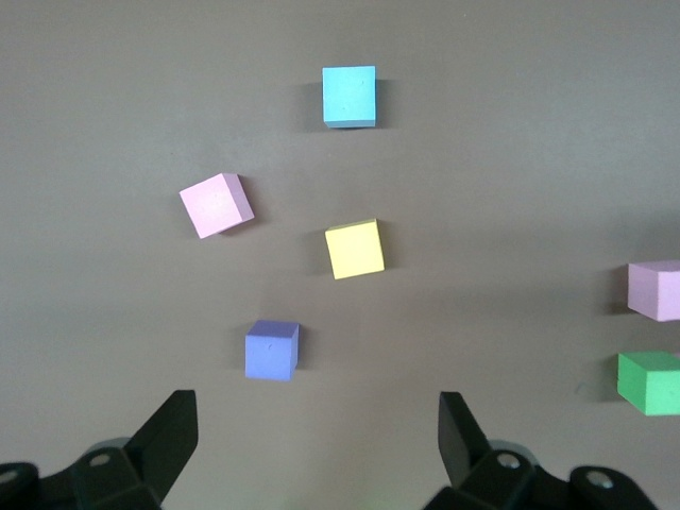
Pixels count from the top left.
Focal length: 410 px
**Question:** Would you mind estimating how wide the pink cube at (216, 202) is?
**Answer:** 75 mm

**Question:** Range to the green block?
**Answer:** 510 mm

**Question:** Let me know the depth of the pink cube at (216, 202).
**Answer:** 505 mm

